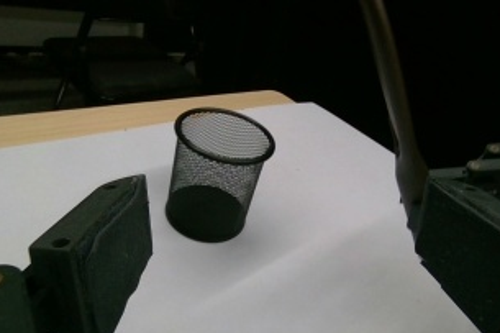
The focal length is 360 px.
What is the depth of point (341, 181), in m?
0.508
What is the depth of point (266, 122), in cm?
58.7
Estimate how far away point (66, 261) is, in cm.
6.6
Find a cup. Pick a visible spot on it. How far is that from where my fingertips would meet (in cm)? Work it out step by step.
Where the fingertips would meet: at (293, 203), depth ~ 11.2 cm
Cup: at (207, 192), depth ~ 31.0 cm
Forward = object depth - fingertip depth = 31.0 - 11.2 = 19.8 cm
Right of the fingertips ~ -5.7 cm
Down from the fingertips ~ -0.5 cm
Straight-line distance = sqrt(forward**2 + right**2 + down**2) = sqrt(19.8**2 + (-5.7)**2 + (-0.5)**2) = 20.6 cm
